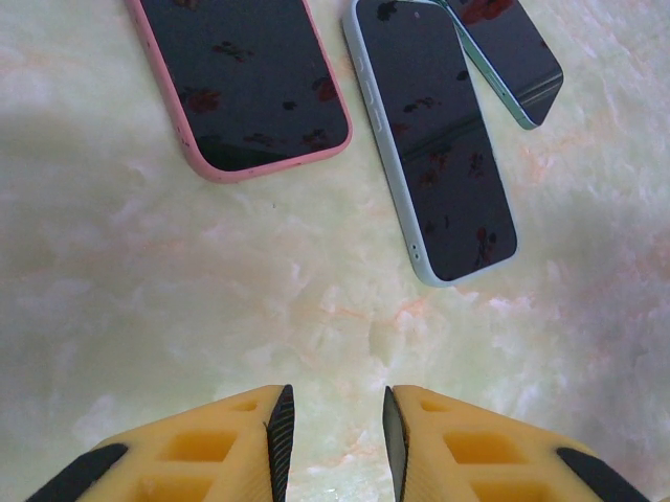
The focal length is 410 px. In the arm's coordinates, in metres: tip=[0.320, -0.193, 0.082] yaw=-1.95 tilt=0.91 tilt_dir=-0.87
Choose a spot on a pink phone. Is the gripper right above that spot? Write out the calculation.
Pink phone: at (246, 84)
Spot straight below the gripper: (245, 370)
Gap right in the picture ≈ -0.012 m
Gap up in the picture ≈ 0.109 m
Picture right, in the arm's axes = (cos(yaw), sin(yaw)) = (cos(-1.95), sin(-1.95)) = (-0.370, -0.929)
Picture up, in the arm's axes = (-sin(yaw), cos(yaw)) = (0.929, -0.370)
Move = gap right × picture right + gap up × picture up = -0.012 × (-0.370, -0.929) + 0.109 × (0.929, -0.370) = (0.106, -0.029) m
Target = tip + move = (0.320, -0.193) + (0.106, -0.029) = (0.426, -0.222) m
Length of the move = √(0.106² + (-0.029)²) = 0.110 m
Lined up (within 0.02 m)? 0.110 ≥ 0.02, so no
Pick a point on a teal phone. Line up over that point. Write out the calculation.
Teal phone: at (513, 52)
Spot straight below the gripper: (245, 370)
Gap right in the picture ≈ 0.161 m
Gap up in the picture ≈ 0.199 m
Picture right, in the arm's axes = (cos(yaw), sin(yaw)) = (cos(-1.95), sin(-1.95)) = (-0.370, -0.929)
Picture up, in the arm's axes = (-sin(yaw), cos(yaw)) = (0.929, -0.370)
Move = gap right × picture right + gap up × picture up = 0.161 × (-0.370, -0.929) + 0.199 × (0.929, -0.370) = (0.125, -0.223) m
Target = tip + move = (0.320, -0.193) + (0.125, -0.223) = (0.445, -0.416) m
Length of the move = √(0.125² + (-0.223)²) = 0.256 m
Lined up to begin with (within 0.02 m)? 0.256 ≥ 0.02, so no
